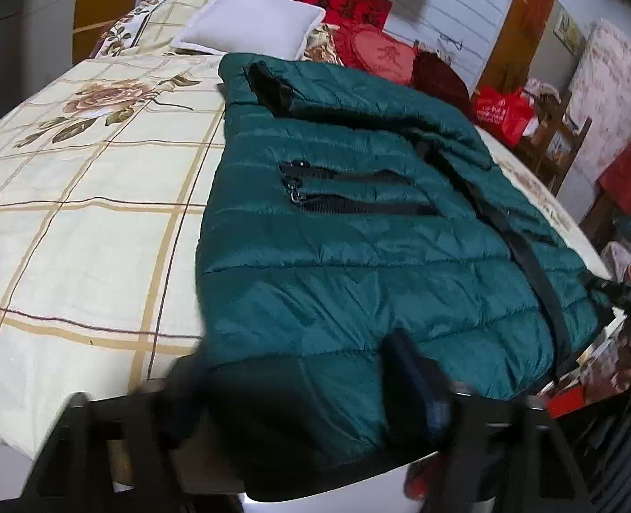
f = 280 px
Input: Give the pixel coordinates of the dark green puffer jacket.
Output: column 354, row 239
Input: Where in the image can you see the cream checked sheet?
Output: column 82, row 239
